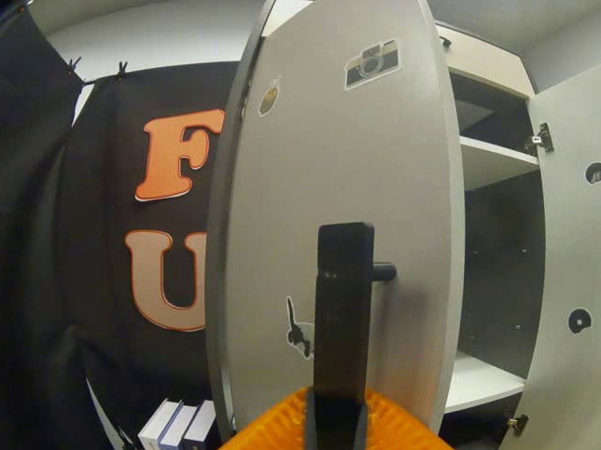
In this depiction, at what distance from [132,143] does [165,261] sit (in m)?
0.105

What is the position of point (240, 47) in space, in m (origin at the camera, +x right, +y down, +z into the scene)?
(-0.059, -0.182, 0.220)

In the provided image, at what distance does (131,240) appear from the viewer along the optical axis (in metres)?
0.184

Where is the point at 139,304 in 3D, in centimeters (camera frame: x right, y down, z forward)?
(-11.4, 5.9, 17.9)

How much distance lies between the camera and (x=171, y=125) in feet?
0.647

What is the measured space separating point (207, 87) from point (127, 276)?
170 millimetres

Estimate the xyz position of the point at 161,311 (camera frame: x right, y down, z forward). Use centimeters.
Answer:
(-9.6, 6.4, 18.1)

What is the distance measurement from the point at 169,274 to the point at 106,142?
0.132 metres

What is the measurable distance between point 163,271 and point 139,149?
10.3 centimetres

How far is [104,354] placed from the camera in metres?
0.170

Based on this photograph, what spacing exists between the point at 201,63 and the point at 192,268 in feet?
0.624

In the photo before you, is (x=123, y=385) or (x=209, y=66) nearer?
(x=123, y=385)

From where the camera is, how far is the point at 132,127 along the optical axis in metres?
0.195

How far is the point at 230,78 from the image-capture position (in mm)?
210

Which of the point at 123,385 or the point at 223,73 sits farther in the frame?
the point at 223,73

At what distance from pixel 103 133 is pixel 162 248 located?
12.4 cm

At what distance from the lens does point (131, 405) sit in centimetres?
16.5

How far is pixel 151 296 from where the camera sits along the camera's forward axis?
0.181m

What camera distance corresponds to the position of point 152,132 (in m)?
0.195

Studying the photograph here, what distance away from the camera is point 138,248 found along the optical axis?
0.184 meters
